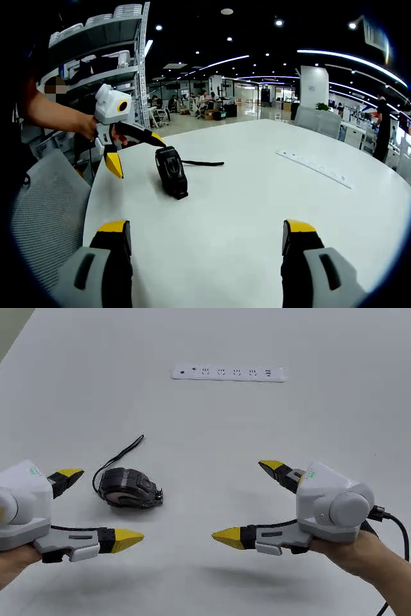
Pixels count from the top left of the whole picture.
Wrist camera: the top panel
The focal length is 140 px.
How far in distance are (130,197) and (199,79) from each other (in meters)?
6.321

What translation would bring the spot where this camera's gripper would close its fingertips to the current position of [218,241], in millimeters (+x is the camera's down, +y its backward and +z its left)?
(58, -43, -12)

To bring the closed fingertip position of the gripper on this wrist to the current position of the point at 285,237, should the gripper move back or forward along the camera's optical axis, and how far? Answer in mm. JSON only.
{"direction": "back", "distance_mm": 46}

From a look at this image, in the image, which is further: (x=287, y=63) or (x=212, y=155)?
(x=287, y=63)

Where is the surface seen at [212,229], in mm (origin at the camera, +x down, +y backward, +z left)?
(110, -190, -7)

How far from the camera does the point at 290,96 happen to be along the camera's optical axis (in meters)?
4.608

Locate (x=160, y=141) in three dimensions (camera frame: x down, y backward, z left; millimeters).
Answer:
(-42, -320, 118)

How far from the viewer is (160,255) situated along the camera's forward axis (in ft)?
0.476

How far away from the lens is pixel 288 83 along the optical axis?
4.590 m

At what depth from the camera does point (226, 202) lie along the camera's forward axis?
0.243 metres

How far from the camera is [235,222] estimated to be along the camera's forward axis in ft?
0.654

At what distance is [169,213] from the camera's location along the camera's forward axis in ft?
0.726

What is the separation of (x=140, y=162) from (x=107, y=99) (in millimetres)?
248

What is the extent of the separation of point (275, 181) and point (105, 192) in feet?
1.388

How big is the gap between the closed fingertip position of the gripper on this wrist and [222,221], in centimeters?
9.0

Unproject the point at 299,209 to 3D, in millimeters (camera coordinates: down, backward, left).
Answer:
(96, -201, -172)

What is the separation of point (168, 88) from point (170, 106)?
89.4 cm

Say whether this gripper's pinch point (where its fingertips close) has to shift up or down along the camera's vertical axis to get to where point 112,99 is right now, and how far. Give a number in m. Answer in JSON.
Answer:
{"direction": "up", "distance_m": 0.179}

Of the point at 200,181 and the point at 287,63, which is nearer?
the point at 200,181

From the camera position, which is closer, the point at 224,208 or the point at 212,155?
the point at 224,208

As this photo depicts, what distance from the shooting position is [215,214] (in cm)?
21.7

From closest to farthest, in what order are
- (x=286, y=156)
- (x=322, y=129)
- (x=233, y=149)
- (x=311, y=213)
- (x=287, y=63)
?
(x=311, y=213)
(x=286, y=156)
(x=233, y=149)
(x=322, y=129)
(x=287, y=63)

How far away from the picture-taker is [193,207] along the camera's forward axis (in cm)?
23.4

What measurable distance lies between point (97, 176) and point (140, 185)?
19.5cm

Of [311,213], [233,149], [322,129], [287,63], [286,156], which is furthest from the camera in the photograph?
[287,63]

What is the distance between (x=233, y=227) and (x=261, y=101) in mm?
5858

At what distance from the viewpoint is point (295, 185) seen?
0.871 ft
